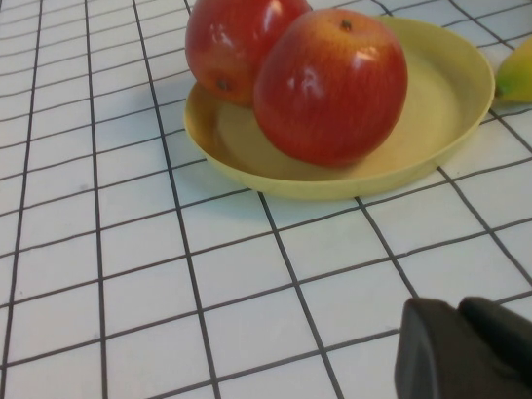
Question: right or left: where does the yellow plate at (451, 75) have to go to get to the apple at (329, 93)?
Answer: left

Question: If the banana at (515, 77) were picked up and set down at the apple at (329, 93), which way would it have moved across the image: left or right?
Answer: left

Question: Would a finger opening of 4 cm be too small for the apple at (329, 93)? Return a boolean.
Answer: true

